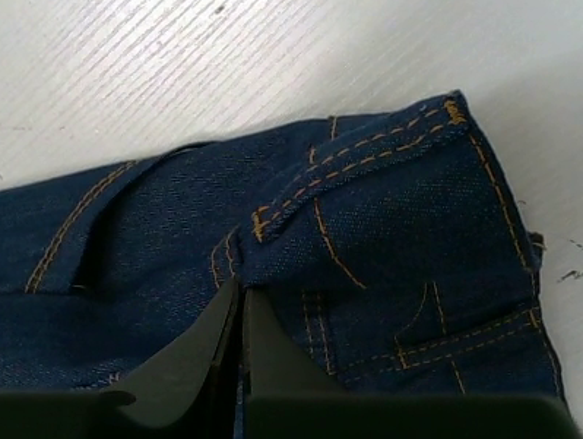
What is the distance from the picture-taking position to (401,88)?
0.716 feet

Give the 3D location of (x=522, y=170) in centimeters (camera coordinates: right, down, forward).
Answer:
(8.8, -1.9, 22.1)

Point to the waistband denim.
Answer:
(385,233)

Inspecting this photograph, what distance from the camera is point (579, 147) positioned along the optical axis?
216 mm

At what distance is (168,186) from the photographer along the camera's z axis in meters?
0.237

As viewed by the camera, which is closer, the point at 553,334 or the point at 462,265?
the point at 462,265

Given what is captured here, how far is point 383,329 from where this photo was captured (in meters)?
0.236

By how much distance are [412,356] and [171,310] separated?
10.4cm

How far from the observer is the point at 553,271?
0.231m

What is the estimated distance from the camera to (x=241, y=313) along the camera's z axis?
122 millimetres

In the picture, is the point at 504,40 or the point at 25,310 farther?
the point at 25,310

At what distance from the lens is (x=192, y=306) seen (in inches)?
9.46

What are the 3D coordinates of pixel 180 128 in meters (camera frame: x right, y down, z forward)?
(-0.046, -0.037, 0.234)

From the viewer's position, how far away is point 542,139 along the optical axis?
217 millimetres

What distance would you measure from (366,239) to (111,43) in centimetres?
12.8

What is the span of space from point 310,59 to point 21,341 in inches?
6.88

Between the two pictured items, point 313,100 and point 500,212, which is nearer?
point 500,212

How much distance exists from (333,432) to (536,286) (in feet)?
0.710
